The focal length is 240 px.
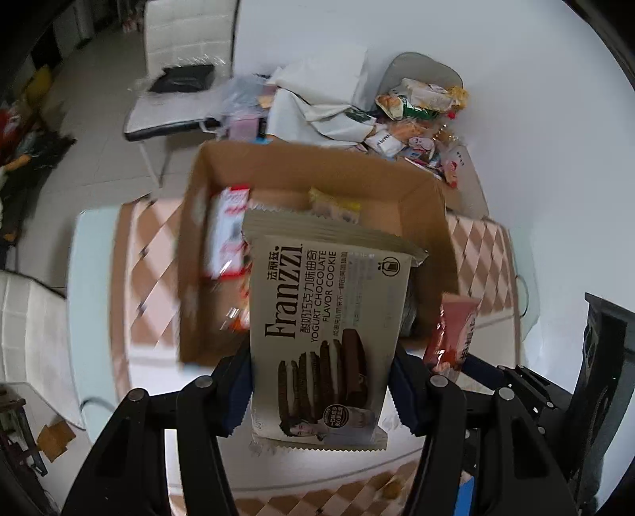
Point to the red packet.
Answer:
[453,330]

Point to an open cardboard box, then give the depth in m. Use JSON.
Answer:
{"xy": [222, 167], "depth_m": 0.285}

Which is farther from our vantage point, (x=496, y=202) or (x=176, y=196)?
(x=176, y=196)

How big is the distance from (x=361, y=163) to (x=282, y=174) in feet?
0.357

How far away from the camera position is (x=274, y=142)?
25.7cm

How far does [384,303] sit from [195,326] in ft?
0.812

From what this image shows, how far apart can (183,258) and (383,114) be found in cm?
90.6

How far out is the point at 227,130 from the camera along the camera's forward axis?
0.695 metres

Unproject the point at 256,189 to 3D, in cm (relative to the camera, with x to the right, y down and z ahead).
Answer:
(-9.4, -11.9, 34.4)

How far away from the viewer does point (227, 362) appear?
86mm

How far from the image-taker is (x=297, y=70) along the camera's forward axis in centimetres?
64.0

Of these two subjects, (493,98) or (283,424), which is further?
(493,98)

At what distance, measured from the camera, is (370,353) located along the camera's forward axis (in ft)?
0.303

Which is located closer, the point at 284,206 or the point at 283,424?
the point at 283,424

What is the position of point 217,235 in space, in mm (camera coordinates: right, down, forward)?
(-132, -44, 297)

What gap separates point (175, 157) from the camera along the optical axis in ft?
3.344

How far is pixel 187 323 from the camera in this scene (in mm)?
230

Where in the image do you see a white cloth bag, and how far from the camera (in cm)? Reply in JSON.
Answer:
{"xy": [318, 91], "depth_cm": 68.0}

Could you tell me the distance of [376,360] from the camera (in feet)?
0.304

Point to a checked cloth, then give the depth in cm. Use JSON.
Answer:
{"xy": [484, 254], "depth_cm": 47.6}

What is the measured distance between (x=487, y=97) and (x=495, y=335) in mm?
921
